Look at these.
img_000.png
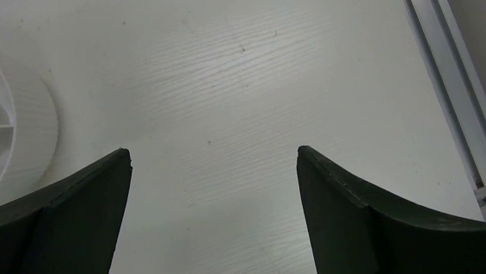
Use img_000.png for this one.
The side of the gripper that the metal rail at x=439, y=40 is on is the right.
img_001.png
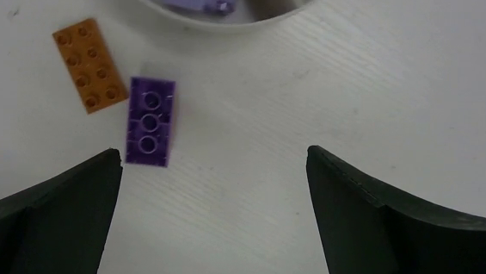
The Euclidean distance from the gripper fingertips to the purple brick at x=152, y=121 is 109 mm.
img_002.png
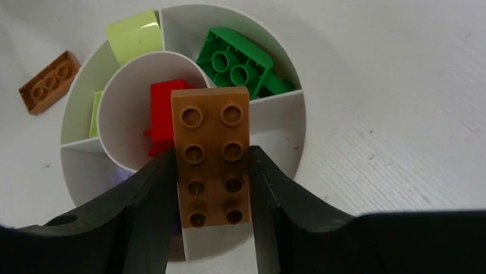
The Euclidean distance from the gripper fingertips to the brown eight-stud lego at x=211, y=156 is 4 mm.
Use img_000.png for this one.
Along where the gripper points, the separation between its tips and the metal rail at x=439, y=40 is 210 mm.
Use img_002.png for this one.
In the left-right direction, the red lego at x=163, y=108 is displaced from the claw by 27 mm left.
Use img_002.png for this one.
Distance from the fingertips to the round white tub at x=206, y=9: 99 mm.
